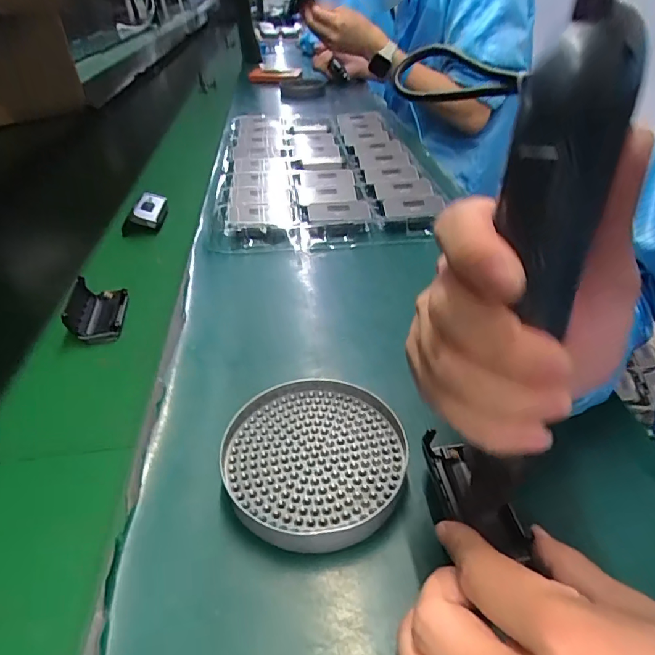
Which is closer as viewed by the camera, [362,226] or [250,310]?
[250,310]

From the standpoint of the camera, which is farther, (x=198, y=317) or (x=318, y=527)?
(x=198, y=317)

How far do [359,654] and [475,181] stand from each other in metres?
0.952

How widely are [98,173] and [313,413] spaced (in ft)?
4.329

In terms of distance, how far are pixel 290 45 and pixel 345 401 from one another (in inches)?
73.31

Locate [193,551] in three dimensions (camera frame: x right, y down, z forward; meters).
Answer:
(-0.074, 0.124, 0.255)

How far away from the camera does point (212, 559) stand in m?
0.252

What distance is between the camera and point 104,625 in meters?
0.221

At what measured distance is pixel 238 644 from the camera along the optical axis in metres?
0.218

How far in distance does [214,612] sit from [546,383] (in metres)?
0.191

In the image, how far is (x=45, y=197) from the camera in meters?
1.277

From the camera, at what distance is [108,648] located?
0.702 feet

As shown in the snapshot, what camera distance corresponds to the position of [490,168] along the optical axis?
0.968 metres

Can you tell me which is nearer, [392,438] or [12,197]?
[392,438]

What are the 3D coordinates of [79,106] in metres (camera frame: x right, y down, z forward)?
(-0.619, -0.551, 1.142)

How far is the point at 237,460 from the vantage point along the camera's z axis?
290 mm

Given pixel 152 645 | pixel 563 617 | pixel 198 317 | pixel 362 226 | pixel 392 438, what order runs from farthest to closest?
pixel 362 226 > pixel 198 317 > pixel 392 438 > pixel 152 645 > pixel 563 617

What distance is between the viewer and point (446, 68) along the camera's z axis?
858 millimetres

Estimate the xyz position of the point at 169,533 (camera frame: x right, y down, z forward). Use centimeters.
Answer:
(-9.0, 11.7, 26.1)

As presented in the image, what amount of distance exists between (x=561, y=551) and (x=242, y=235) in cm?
42.3

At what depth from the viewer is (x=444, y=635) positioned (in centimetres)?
17.8

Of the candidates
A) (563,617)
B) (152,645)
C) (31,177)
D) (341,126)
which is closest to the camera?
(563,617)

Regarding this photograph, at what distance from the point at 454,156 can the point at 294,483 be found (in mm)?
851
